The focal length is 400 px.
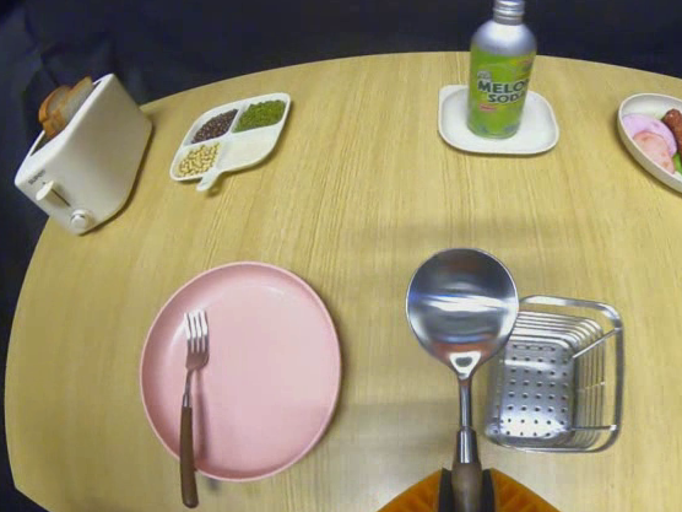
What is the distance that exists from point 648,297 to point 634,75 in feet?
1.409

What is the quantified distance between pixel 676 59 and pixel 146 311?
916 mm

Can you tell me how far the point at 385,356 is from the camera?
0.320 meters

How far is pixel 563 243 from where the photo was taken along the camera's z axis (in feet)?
1.063

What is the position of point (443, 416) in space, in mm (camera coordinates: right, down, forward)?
(74, 143, 281)

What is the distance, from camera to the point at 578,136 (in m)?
0.384

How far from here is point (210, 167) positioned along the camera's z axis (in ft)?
1.583

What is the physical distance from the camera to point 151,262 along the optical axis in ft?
1.469

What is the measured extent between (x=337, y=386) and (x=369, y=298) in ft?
0.308

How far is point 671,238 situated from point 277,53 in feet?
2.291

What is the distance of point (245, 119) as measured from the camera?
0.521 meters

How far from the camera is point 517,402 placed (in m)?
0.261

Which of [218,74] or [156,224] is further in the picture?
[218,74]

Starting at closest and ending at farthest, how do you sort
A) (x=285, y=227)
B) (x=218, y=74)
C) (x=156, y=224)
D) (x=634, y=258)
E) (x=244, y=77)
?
(x=634, y=258) < (x=285, y=227) < (x=156, y=224) < (x=244, y=77) < (x=218, y=74)

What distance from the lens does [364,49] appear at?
60.9 centimetres

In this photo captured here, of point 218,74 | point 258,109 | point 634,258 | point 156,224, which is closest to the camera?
point 634,258

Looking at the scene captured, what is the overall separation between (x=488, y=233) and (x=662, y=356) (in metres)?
0.204

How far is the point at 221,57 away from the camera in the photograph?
66.8 cm

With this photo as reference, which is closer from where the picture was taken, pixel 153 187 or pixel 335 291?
pixel 335 291

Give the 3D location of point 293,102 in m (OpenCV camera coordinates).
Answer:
(-0.081, -0.247, 0.535)

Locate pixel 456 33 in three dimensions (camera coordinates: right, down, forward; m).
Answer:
(0.149, -0.429, 0.553)

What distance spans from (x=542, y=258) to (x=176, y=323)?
1.155ft

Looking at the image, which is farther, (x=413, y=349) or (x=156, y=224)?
(x=156, y=224)
